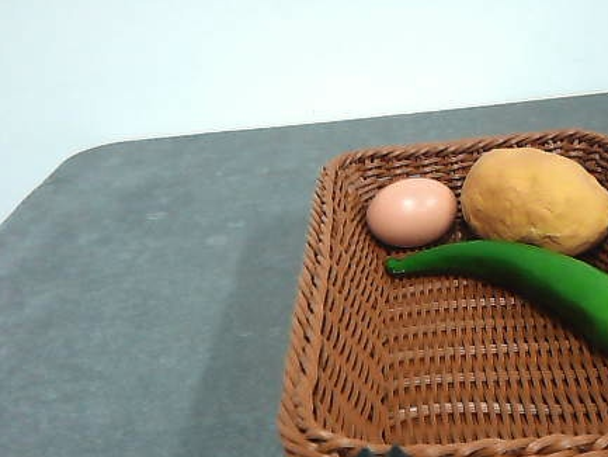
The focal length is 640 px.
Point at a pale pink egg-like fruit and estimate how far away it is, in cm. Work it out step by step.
Pixel: (413, 211)
Opposite edges: (367, 213), (457, 213)
Apparent span = 457 - 367 = 90 px
Actual span ~ 5.7 cm
Depth = focal length * actual span / apparent span = 640 * 5.7 / 90 = 40.5 cm
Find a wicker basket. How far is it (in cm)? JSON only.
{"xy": [341, 395], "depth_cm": 25.7}
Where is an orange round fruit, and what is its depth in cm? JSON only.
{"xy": [538, 200], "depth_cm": 35.8}
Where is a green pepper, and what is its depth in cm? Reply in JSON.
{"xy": [555, 284], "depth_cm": 31.9}
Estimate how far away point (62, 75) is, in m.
0.656
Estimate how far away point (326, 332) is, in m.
0.265
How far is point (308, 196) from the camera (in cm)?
53.0
